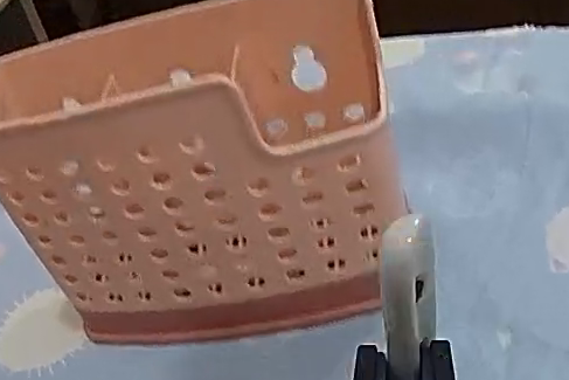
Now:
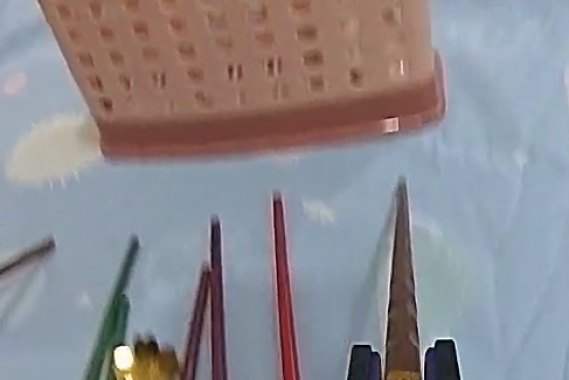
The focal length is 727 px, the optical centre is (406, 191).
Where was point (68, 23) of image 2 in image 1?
[36, 229]
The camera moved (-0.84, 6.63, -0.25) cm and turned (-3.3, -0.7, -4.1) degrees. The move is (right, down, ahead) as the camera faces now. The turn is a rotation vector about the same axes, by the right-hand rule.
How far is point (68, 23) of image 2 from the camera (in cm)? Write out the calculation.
Match in image 1: (36, 229)
Lens distortion: too large to triangulate
Estimated depth: about 31.2 cm
